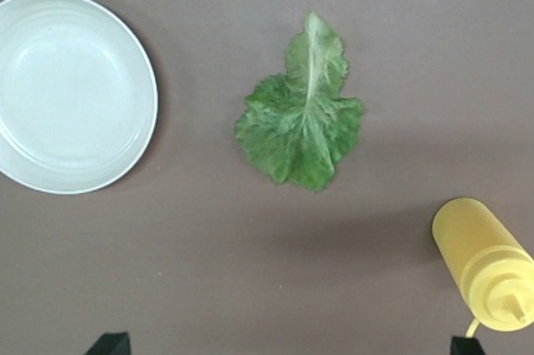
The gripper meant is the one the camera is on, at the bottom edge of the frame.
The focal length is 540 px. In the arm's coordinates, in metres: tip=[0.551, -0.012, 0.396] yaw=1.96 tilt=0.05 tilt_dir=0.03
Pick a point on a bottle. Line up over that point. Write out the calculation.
Bottle: pixel (501, 283)
Spot straight below the gripper: (324, 150)
Error right in the image ≈ 0.135 m
Error up in the image ≈ -0.078 m
Image right, in the arm's axes = (cos(yaw), sin(yaw)) = (cos(1.96), sin(1.96)) = (-0.379, 0.925)
Image up, in the arm's axes = (-sin(yaw), cos(yaw)) = (-0.925, -0.379)
Move = error right · image right + error up · image up = 0.135 · (-0.379, 0.925) + (-0.078) · (-0.925, -0.379) = (0.021, 0.154) m
New position = tip + move = (0.551, -0.012) + (0.021, 0.154) = (0.572, 0.142) m
Length of the move = √(0.021² + 0.154²) = 0.155 m
Lined up already (within 0.02 m)? 0.155 ≥ 0.02, so no
